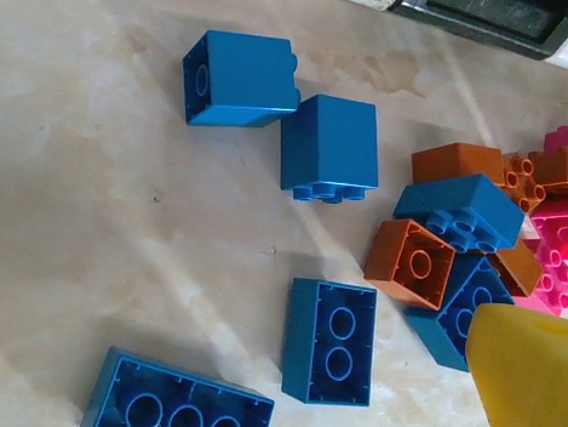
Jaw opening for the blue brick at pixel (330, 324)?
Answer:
3.6 centimetres
